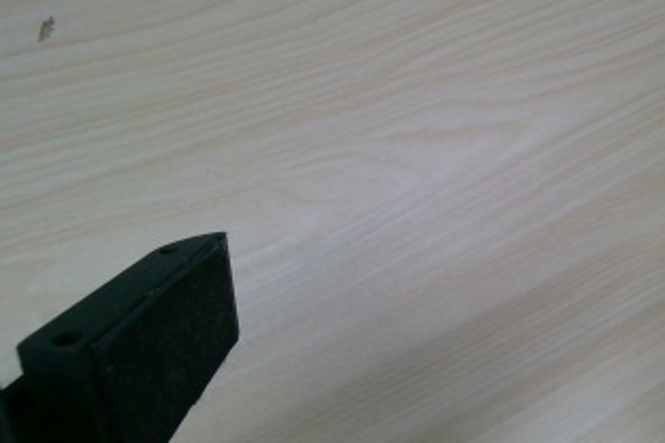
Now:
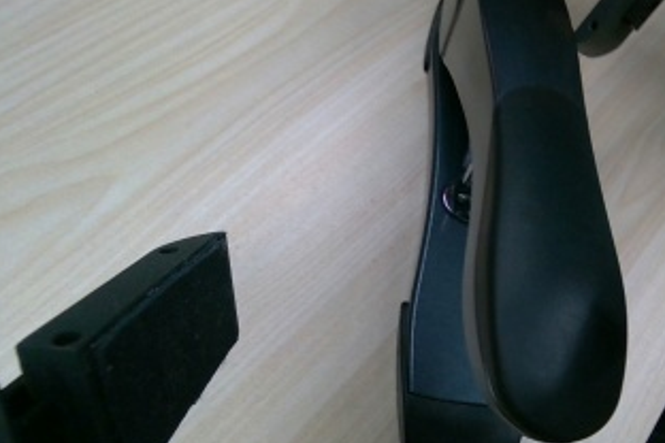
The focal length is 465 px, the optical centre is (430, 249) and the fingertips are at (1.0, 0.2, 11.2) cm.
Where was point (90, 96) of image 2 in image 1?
[513, 57]
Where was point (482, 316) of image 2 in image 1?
out of view
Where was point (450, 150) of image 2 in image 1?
out of view
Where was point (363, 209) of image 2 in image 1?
out of view
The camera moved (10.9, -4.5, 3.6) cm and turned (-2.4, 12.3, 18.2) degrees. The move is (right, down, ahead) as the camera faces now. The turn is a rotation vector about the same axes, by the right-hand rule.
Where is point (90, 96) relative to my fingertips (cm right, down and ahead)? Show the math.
Same point in image 1: (513, 57)
Lens distortion: small
Corrected for the turn = (513, 57) rotated by (2.4, -12.3, -18.2) degrees = (346, 33)
Parallax in x = 346 - 90 = 256 px
Pixels from centre = 346 - 430 = -84 px
Depth = (focal length · move right - pixels from centre · move ahead) / parallax = (465 · 10.9 - (-84) · 3.6) / 256 = (5068.5 - (-302.4)) / 256 = 5370.9 / 256 = 21.0 cm
Right of the camera ≈ -15.6 cm
Down from the camera ≈ -7.0 cm
Offset = (right, down, depth) - fingertips = (-15.6, -7.0, 21.0) - (1.0, 0.2, 11.2) = (-16.6, -7.2, 9.8) cm
Would closing now pinch that exact spot? no
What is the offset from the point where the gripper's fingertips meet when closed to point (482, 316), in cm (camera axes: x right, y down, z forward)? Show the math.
Same point in image 1: out of view, so can't triangulate
Estimated depth ≈ 9.6 cm
Right of the camera = (x - centre x) · depth / focal length = (482 - 430) · 9.6 / 465 = 1.1 cm
Down from the camera = (y - centre y) · depth / focal length = (316 - 249) · 9.6 / 465 = 1.4 cm
Offset = (right, down, depth) - fingertips = (1.1, 1.4, 9.6) - (1.0, 0.2, 11.2) = (0.1, 1.2, -1.6) cm
Would closing now pinch that exact spot? yes
